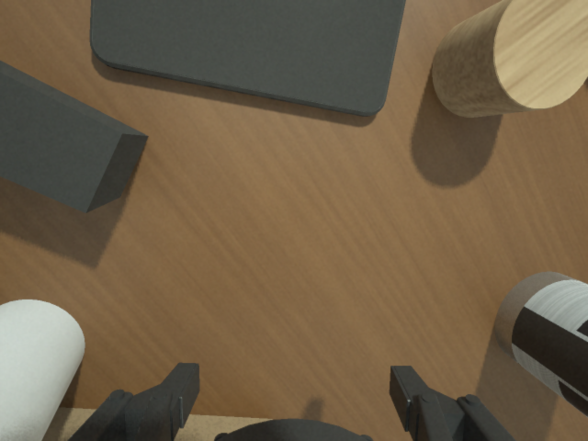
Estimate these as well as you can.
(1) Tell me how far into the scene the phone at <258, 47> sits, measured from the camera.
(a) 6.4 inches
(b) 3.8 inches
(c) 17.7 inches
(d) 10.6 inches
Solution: (a)
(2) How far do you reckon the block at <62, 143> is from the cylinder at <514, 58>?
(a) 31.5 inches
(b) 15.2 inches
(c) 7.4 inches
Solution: (c)
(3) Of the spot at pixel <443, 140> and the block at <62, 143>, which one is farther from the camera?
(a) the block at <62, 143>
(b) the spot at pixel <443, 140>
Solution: (b)
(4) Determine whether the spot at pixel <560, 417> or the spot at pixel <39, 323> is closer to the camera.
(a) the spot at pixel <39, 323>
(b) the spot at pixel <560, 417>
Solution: (a)
